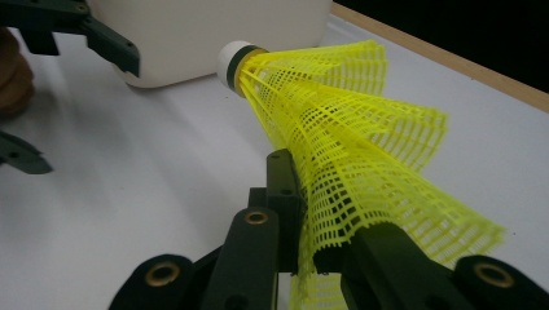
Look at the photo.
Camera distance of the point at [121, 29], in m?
0.217

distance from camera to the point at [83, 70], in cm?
28.6

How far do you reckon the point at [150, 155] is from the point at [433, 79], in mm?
308

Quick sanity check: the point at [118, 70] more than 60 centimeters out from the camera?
No

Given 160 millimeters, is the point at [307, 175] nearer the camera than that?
Yes

